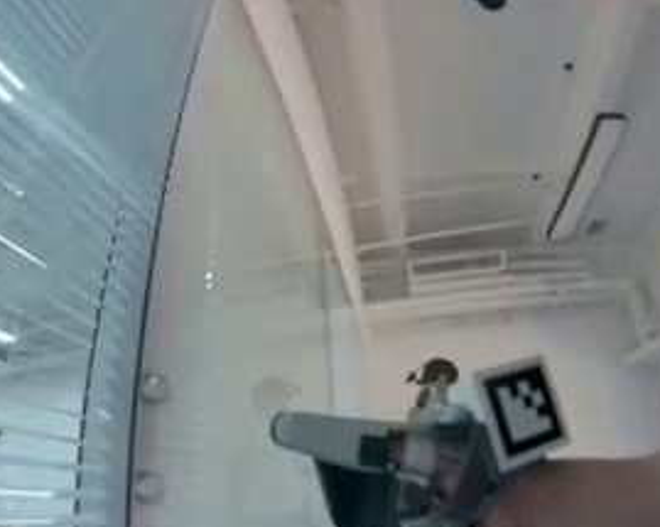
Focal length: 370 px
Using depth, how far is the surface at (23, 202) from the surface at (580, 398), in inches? 158.0 in
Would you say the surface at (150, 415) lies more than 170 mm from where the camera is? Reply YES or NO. YES
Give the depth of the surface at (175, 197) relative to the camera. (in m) 0.450 m
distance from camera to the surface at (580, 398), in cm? 306.2 cm
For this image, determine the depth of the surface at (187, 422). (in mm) 364 mm
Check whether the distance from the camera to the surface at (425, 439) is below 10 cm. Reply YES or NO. NO
